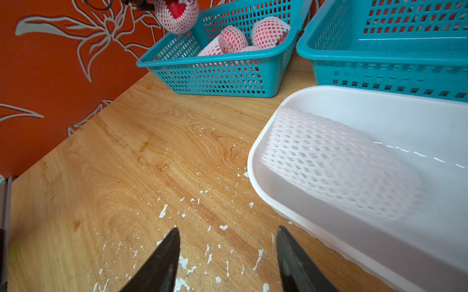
How far is the white tray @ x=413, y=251 from the fingertips, broken down into sideways, up-down and forward-back? No need to be exact.
Right by 17 cm, down by 6 cm, forward by 3 cm.

